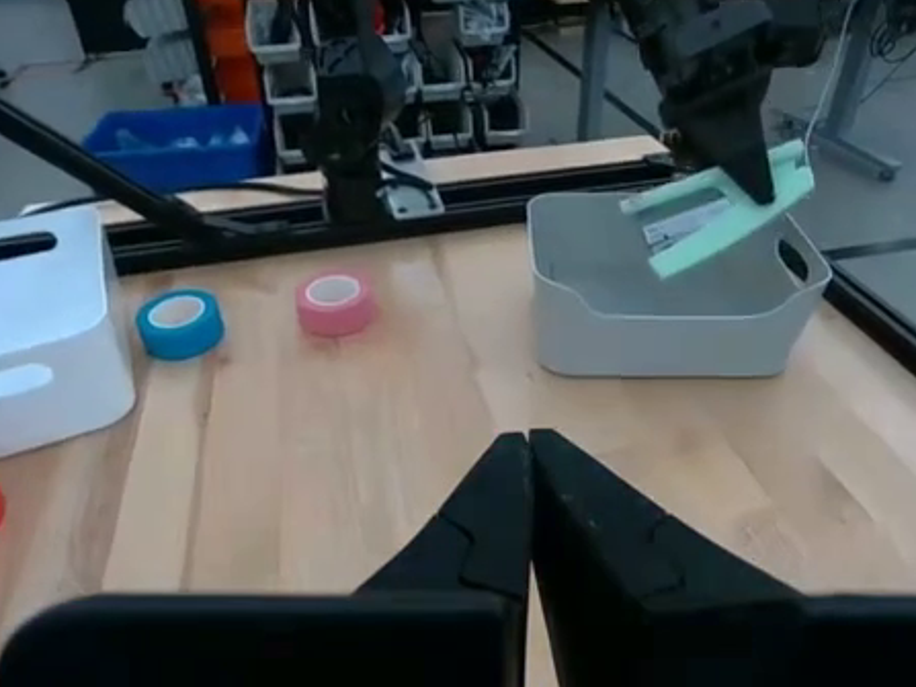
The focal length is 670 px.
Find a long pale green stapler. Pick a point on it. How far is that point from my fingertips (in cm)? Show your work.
Where the fingertips would meet: at (524, 455), depth ≈ 10.9 cm
Long pale green stapler: at (699, 216), depth ≈ 45.6 cm
Ahead = object depth − fingertip depth = 45.6 − 10.9 = 34.7 cm
Right of the fingertips ≈ 15.5 cm
Down from the fingertips ≈ -10.5 cm
Distance = √(ahead² + right² + down²) = √(34.7² + 15.5² + (-10.5)²) = 39.4 cm
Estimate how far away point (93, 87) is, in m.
3.53
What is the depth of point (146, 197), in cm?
57.2
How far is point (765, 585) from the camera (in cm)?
5.9
